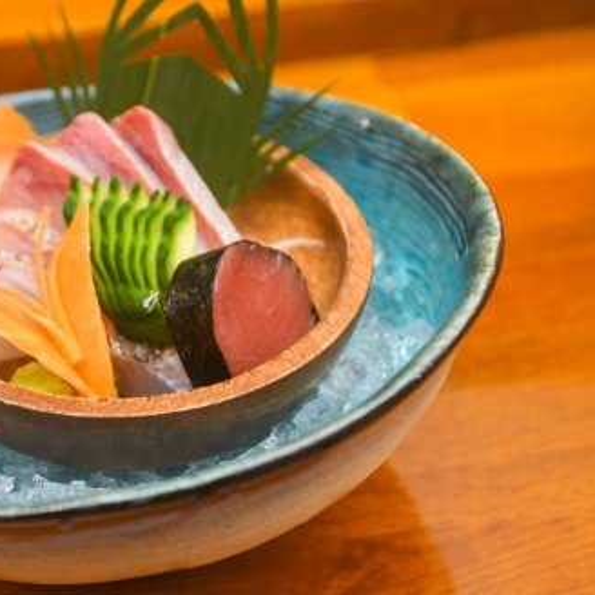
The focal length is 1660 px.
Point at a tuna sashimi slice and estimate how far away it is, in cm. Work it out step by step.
Location: (236, 309)
Edges: (176, 347), (300, 271)
Size in the image = sqrt((300 - 176)^2 + (347 - 271)^2) = 145 px
True size: about 4.1 cm
Distance from the camera = focal length * true size / size in the image = 1660 * 4.1 / 145 = 46.9 cm
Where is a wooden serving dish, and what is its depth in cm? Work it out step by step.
Location: (220, 401)
Edges: (24, 452), (369, 249)
Size in the image = sqrt((369 - 24)^2 + (452 - 249)^2) = 400 px
True size: about 11.2 cm
Distance from the camera = focal length * true size / size in the image = 1660 * 11.2 / 400 = 46.5 cm
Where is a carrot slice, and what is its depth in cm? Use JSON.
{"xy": [48, 316], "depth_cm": 48.0}
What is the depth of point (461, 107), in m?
0.697
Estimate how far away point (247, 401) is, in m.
0.456
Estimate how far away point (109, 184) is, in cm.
52.5
